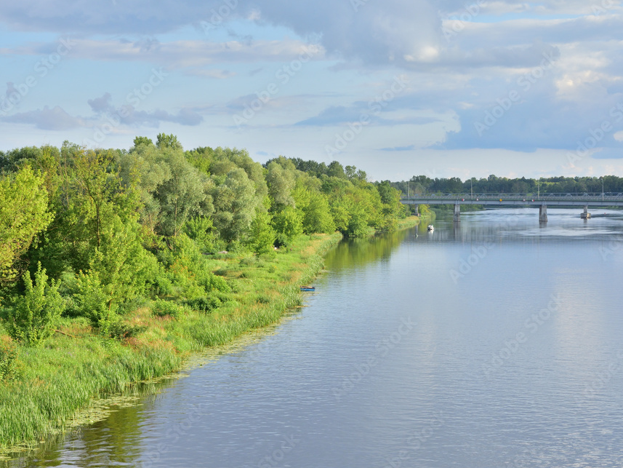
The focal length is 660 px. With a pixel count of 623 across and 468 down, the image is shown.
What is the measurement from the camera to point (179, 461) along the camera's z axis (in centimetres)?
2860

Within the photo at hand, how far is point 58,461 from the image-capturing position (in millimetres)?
28126

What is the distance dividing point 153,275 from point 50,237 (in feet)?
33.4

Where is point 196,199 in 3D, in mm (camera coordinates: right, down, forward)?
(-13445, -3997, 77542)

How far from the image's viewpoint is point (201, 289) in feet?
187

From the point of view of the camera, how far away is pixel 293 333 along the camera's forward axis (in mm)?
51436

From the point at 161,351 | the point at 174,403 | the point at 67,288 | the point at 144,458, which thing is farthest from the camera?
the point at 67,288

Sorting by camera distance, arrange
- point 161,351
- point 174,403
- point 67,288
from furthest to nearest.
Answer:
point 67,288 > point 161,351 > point 174,403

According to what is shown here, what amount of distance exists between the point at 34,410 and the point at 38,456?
3.51m

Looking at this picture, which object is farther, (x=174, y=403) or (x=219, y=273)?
(x=219, y=273)

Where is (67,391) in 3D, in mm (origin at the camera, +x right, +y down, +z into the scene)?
(-12584, 8152, 34310)

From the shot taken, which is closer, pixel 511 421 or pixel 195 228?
pixel 511 421

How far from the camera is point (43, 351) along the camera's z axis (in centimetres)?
3808

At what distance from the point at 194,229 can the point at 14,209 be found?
119ft

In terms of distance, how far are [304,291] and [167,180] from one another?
20515mm

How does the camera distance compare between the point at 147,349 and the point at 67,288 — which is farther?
the point at 67,288

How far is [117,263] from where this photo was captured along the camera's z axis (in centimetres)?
4427

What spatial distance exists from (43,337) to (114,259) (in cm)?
749

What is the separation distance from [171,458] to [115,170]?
49.1m

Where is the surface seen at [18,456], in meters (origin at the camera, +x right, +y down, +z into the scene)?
(-12.61, 9.57, 28.59)

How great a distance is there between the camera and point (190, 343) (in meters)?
45.5

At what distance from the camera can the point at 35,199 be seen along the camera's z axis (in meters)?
42.1

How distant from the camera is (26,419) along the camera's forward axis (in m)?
30.9
